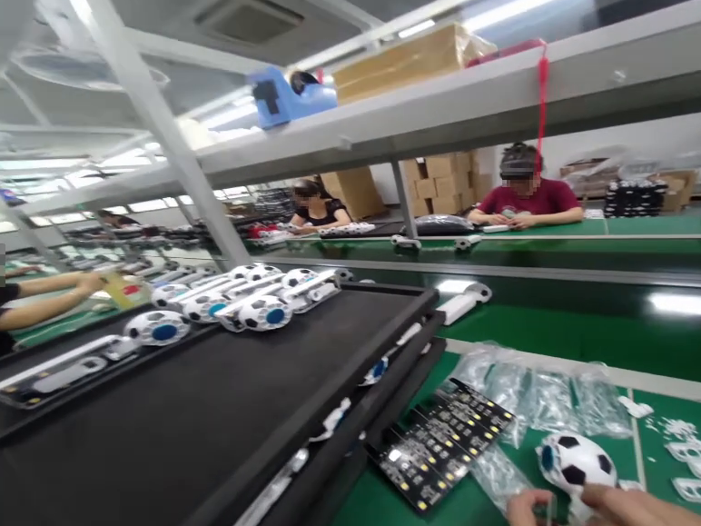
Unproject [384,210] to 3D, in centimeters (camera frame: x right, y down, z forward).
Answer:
(74.4, -145.2, 610.9)

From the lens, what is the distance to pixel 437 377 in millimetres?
416

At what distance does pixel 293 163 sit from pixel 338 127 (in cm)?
148.0

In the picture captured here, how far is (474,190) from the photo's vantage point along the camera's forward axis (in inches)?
207.58

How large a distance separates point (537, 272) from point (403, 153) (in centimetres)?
86.5

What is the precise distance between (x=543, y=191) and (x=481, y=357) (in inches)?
52.71

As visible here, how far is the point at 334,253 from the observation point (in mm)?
2484

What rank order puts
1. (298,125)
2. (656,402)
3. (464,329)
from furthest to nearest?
(464,329), (298,125), (656,402)

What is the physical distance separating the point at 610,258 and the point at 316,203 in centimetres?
193.0

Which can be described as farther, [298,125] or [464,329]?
[464,329]

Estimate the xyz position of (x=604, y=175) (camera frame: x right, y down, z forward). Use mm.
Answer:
(5154, -2419, 5020)

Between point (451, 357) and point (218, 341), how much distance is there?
356mm

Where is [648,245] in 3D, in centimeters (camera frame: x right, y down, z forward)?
(136.5, -11.9, 106.7)

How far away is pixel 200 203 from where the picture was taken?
726 mm

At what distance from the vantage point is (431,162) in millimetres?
4623

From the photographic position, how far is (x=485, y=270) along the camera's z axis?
1.084 m

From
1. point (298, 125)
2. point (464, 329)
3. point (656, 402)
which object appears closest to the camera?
point (656, 402)

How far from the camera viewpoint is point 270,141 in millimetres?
539

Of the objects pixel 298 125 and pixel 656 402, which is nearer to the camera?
pixel 656 402

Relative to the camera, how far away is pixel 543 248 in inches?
53.40

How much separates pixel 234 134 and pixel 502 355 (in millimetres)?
723

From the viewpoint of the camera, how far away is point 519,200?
54.12 inches
